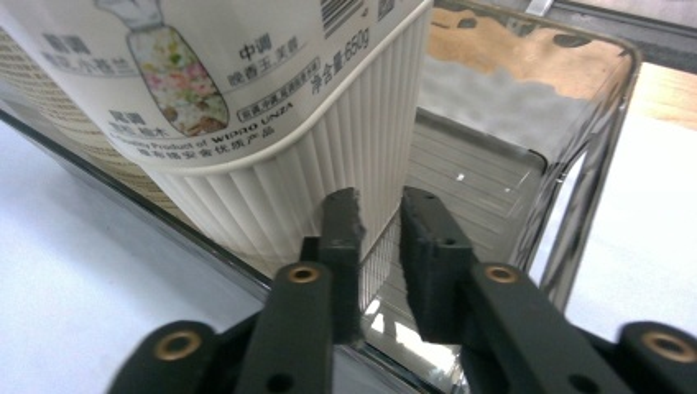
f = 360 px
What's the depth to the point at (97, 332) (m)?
0.170
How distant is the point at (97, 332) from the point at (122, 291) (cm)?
2.1
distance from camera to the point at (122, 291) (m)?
0.180
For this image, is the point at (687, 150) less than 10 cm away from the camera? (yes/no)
no
